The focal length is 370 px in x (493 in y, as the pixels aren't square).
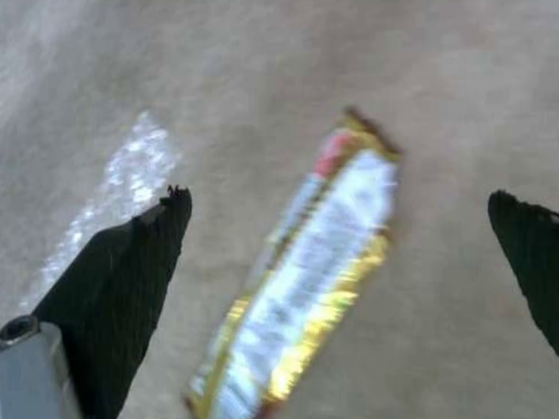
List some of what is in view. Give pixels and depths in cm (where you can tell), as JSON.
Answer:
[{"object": "wrapper", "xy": [304, 272], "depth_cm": 26.0}, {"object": "clear film scrap", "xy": [123, 189]}]

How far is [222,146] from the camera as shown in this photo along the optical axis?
290mm

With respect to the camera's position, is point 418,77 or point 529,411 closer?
point 529,411

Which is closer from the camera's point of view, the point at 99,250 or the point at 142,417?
the point at 99,250

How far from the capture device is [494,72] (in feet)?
0.799

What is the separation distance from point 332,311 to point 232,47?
17.3 cm

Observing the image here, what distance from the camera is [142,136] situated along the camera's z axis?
309mm

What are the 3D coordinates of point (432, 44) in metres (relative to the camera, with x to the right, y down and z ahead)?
(0.110, -0.089, 0.257)

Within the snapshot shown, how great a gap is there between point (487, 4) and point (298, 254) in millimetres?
191

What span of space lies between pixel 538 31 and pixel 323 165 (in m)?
0.164

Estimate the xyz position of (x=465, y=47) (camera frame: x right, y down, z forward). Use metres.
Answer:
(0.132, -0.086, 0.251)

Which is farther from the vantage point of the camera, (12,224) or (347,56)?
(12,224)

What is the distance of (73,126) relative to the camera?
1.074ft

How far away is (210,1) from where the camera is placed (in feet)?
1.014

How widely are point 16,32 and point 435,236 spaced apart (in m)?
0.385

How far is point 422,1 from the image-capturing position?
0.263m

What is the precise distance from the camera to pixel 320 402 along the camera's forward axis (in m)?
0.248

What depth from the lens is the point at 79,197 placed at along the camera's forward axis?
0.317 metres
